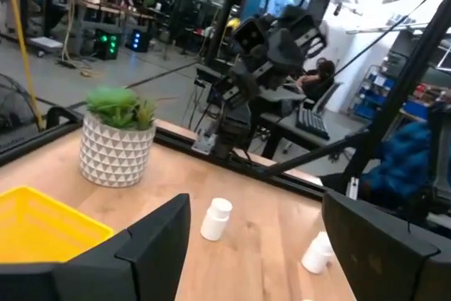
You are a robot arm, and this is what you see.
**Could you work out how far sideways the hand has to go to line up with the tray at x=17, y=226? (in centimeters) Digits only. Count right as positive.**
-30.7

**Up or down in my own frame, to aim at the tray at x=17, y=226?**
down

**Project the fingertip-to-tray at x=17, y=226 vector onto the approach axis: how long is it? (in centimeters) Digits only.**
22.0

